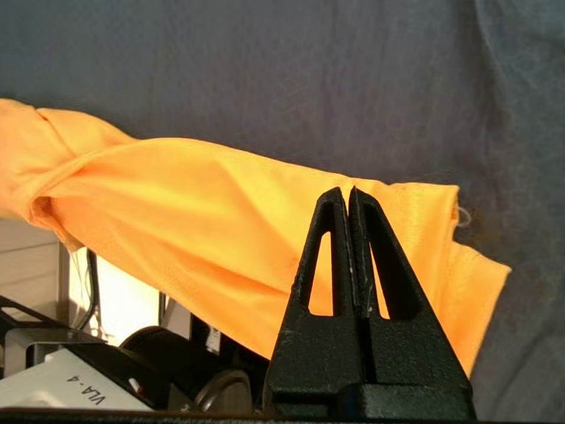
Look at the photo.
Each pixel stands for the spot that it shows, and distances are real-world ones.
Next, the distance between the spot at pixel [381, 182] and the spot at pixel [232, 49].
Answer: 12.4 cm.
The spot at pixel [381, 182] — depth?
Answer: 18.3 cm.
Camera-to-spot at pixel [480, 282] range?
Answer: 14.4 cm.
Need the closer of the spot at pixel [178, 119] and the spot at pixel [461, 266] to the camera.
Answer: The spot at pixel [461, 266].
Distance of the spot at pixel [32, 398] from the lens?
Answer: 43.1 cm.
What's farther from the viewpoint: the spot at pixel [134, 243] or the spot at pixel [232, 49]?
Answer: The spot at pixel [134, 243].
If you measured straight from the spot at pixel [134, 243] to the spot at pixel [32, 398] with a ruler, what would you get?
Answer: 28.1 cm.
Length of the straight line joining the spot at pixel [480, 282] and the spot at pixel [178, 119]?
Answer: 21.6 cm.
